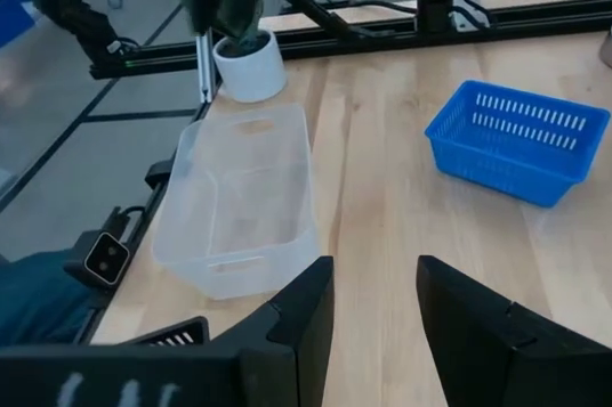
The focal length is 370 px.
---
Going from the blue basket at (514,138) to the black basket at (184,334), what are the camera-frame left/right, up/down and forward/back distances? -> 329 mm to the left, then 182 mm down, then 141 mm back.
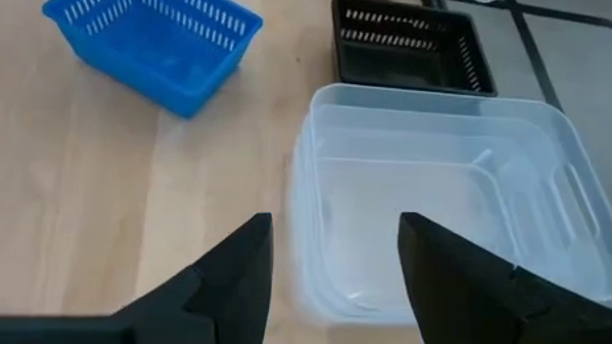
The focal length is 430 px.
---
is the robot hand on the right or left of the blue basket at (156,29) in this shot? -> Right.
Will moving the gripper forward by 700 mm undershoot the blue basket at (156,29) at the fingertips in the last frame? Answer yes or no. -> No.
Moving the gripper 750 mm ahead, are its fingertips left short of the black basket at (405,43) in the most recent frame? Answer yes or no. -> No.
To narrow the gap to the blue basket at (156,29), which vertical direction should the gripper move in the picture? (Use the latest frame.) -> Up.
